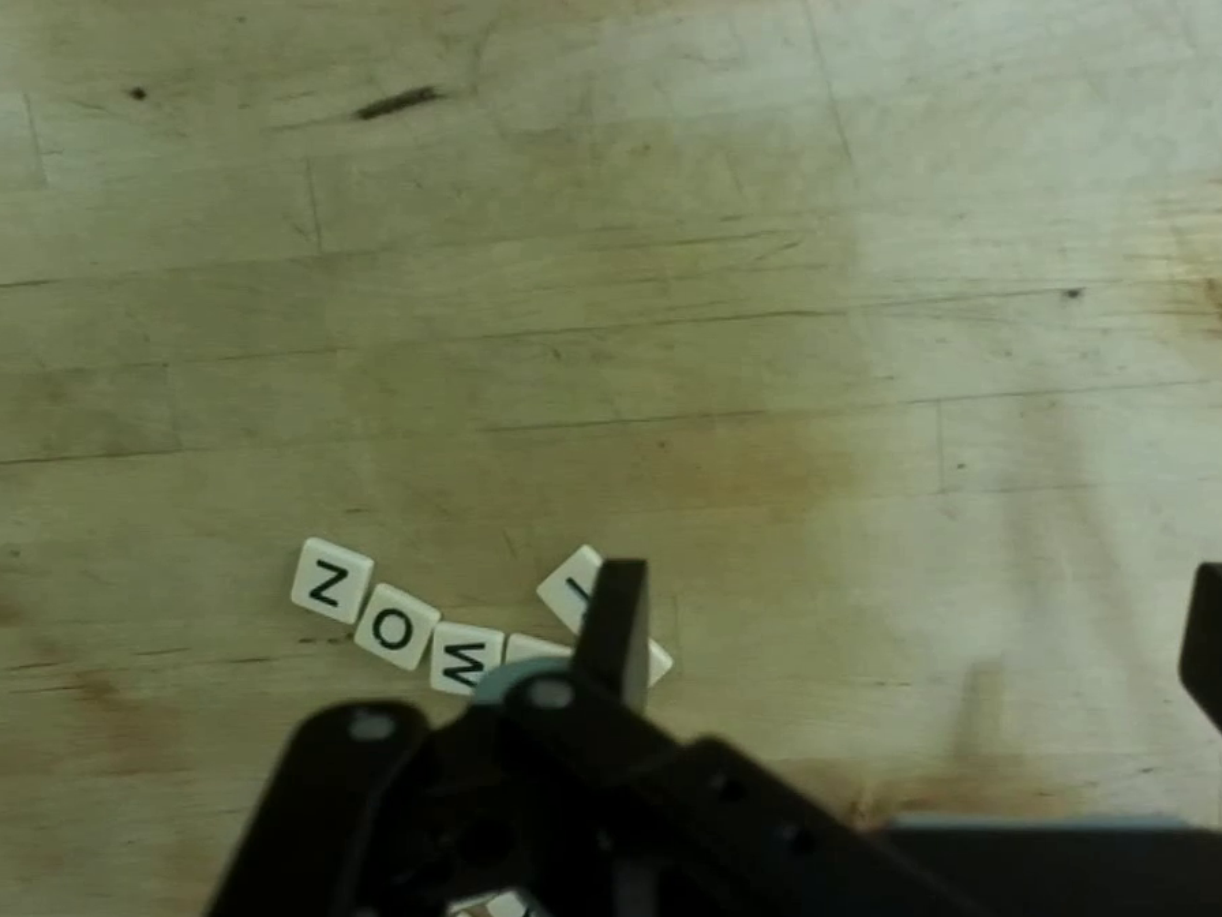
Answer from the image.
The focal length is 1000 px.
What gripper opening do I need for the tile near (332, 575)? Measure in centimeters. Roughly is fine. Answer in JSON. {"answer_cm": 2}
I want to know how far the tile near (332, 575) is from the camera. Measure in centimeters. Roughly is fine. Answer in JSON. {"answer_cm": 26}
